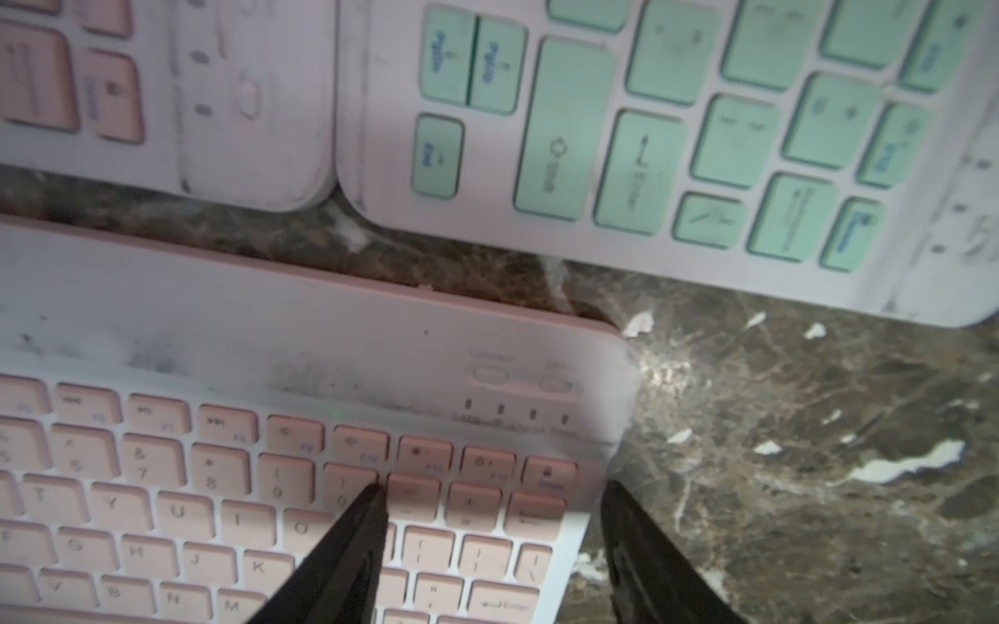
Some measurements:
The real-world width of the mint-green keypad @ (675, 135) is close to 0.6 inches.
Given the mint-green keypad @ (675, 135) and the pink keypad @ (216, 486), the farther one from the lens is the pink keypad.
